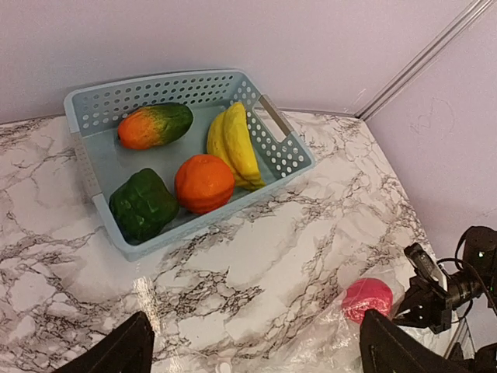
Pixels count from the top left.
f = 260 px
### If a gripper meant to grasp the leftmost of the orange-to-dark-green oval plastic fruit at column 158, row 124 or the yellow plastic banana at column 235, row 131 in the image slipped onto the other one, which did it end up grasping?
the yellow plastic banana

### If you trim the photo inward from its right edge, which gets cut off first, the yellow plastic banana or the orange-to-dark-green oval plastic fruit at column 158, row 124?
the yellow plastic banana

